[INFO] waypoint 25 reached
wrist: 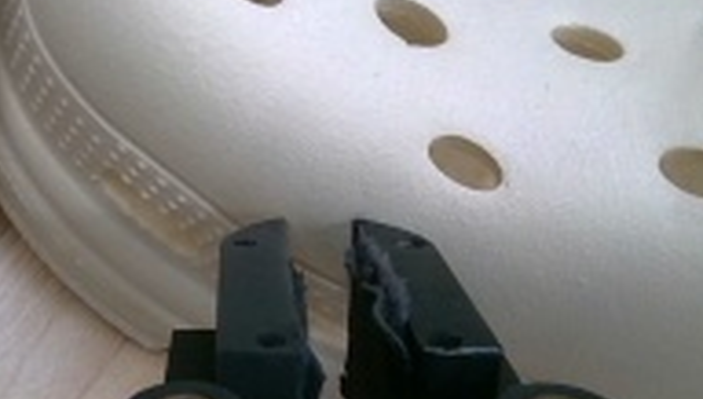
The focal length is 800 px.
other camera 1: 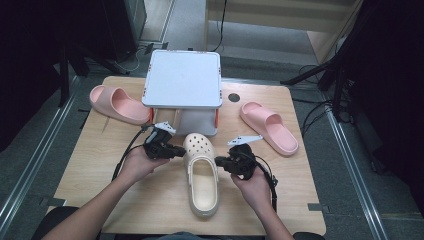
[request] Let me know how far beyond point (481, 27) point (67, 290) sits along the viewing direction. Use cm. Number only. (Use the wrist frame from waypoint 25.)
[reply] 2.6
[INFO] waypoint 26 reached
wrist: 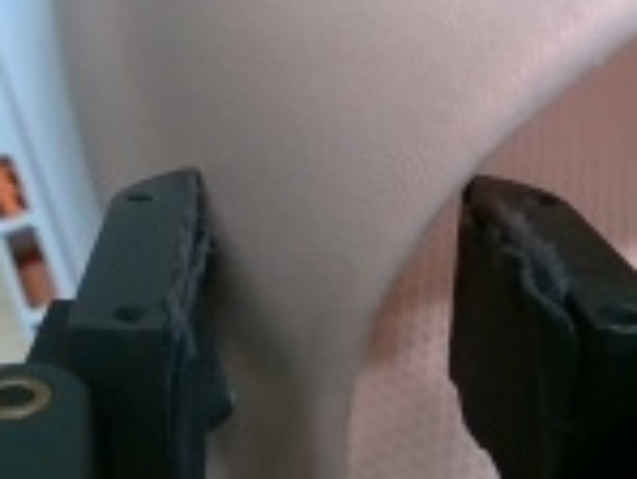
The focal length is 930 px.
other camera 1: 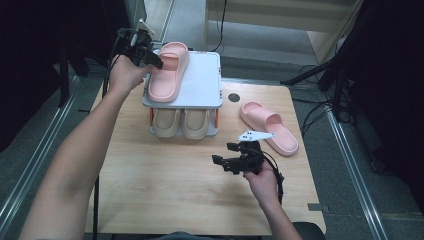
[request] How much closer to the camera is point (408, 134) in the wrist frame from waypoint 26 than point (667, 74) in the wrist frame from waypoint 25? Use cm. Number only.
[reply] 2.4
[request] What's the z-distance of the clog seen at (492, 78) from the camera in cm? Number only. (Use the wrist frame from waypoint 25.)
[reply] 10.8
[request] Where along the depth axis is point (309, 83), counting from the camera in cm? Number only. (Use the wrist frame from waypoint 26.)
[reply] 9.5
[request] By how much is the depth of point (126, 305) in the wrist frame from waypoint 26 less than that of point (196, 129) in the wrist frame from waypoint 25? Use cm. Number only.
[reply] 2.2
